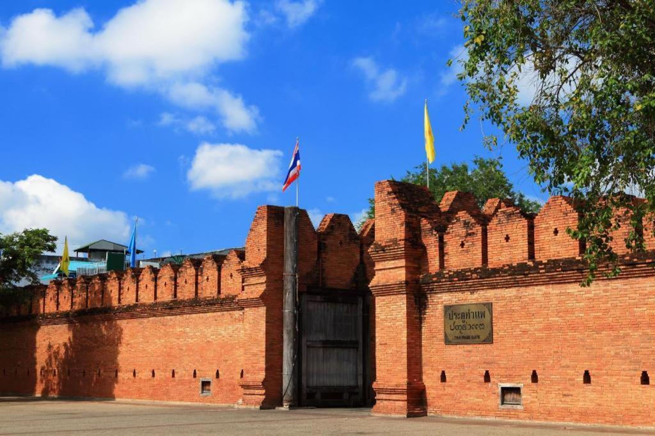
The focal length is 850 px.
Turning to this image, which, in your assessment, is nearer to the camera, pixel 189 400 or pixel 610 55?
pixel 610 55

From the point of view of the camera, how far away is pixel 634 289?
580 inches

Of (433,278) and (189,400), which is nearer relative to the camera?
(433,278)

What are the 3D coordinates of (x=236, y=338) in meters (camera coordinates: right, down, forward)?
(-2.47, 3.26, 22.88)

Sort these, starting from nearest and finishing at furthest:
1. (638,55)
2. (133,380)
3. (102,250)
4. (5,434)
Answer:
(638,55) → (5,434) → (133,380) → (102,250)

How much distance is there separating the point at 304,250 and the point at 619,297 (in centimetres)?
933

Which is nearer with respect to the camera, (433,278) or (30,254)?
(433,278)

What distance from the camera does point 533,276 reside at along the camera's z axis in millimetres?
16328

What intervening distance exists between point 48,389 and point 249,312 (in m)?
13.8

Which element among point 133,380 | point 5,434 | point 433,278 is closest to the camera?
point 5,434

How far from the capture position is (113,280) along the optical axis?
28812 mm

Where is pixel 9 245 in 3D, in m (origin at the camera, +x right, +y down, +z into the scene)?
(-11.27, 0.96, 29.95)

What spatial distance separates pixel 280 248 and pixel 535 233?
7677 millimetres

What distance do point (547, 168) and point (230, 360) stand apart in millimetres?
11829

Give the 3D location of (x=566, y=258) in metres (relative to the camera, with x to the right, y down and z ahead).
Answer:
(4.45, 0.76, 15.73)

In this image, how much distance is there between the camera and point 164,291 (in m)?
26.2

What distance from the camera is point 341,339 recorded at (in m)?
22.6

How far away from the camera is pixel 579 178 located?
12500 millimetres

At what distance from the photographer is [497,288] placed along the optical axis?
55.7 feet

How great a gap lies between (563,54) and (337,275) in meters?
10.4

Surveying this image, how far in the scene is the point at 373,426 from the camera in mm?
15953

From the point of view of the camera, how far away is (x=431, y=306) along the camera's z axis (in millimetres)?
18266

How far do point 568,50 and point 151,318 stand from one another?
1664 centimetres
